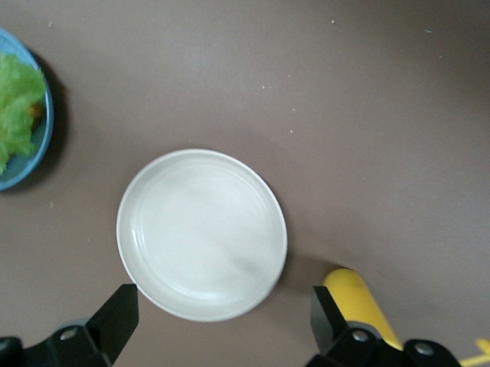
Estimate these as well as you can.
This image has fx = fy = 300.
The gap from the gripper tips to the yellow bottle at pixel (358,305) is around 6.2 in.
